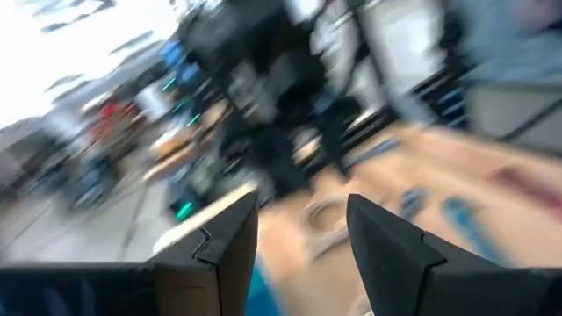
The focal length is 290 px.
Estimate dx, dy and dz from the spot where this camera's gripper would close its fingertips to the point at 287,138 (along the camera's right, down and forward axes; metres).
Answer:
(-0.005, -0.044, 0.211)

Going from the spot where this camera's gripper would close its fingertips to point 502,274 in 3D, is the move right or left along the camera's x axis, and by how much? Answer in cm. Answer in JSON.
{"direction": "right", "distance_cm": 2.1}

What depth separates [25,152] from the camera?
13.776 ft

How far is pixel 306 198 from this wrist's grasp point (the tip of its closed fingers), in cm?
59.8

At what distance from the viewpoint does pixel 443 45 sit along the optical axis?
80.9 cm

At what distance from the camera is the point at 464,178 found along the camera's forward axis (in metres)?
0.509

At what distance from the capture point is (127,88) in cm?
429.1

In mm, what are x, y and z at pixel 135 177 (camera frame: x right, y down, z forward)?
(-2447, 285, 4698)

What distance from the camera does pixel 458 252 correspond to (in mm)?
63

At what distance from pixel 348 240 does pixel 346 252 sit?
29 mm

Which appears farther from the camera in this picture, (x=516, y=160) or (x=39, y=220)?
(x=39, y=220)

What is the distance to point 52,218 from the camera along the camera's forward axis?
4499 mm

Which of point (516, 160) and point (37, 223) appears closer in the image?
point (516, 160)

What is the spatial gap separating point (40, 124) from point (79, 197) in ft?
4.099

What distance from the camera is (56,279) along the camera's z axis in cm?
3.5

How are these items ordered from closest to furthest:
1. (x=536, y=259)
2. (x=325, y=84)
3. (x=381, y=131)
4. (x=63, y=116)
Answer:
(x=325, y=84)
(x=536, y=259)
(x=381, y=131)
(x=63, y=116)

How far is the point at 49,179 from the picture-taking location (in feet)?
14.378

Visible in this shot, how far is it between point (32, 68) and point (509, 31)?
5.534 m

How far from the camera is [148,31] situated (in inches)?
160.39

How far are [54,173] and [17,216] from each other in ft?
2.677

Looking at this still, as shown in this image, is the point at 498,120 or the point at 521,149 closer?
the point at 521,149

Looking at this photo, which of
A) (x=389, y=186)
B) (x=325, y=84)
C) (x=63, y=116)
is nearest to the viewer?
(x=325, y=84)

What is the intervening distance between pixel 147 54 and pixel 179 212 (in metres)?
3.114

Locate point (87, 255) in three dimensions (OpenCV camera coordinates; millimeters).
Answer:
(-2288, 1114, 3289)

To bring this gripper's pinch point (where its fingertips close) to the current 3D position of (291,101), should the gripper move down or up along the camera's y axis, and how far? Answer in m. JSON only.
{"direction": "up", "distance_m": 0.084}

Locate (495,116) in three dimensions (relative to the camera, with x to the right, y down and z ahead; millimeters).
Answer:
(1510, -315, 1999)

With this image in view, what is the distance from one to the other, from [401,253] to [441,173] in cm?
55.8
